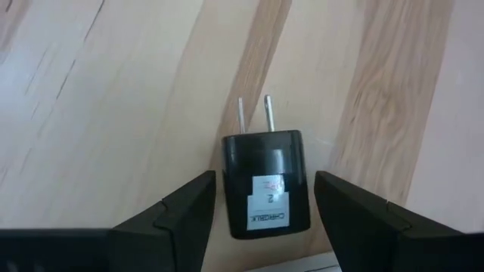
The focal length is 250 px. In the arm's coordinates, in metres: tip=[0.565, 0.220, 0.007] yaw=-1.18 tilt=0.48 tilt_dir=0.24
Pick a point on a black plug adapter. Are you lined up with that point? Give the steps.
Black plug adapter: at (266, 183)
Spot straight below the gripper: (266, 179)
Error right in the image ≈ -0.004 m
Error up in the image ≈ 0.000 m
Image right, in the arm's axes = (cos(yaw), sin(yaw)) = (cos(-1.18), sin(-1.18)) = (0.381, -0.925)
Image up, in the arm's axes = (-sin(yaw), cos(yaw)) = (0.925, 0.381)
Move = error right × image right + error up × image up = -0.004 × (0.381, -0.925) + 0.000 × (0.925, 0.381) = (-0.002, 0.004) m
Target = tip + move = (0.565, 0.220) + (-0.002, 0.004) = (0.563, 0.224) m
Distance to move = √((-0.002)² + 0.004²) = 0.004 m
Lined up (within 0.02 m)? 0.004 < 0.02, so yes
